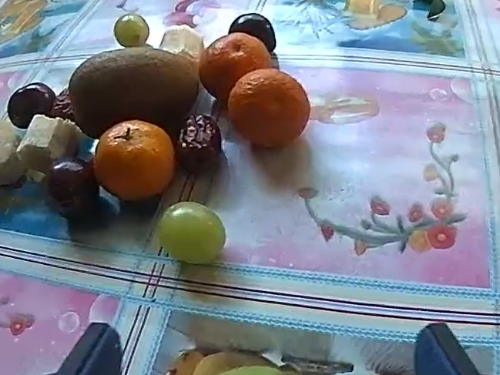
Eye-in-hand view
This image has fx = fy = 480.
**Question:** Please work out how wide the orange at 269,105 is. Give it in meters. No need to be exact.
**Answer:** roughly 0.04m

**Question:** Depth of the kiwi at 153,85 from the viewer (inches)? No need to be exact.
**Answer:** roughly 8in

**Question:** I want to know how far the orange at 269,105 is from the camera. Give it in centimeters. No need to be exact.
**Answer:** roughly 20cm

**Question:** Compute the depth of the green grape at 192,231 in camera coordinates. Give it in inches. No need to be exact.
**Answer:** roughly 7in

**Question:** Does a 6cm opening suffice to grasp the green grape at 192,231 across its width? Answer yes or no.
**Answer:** yes

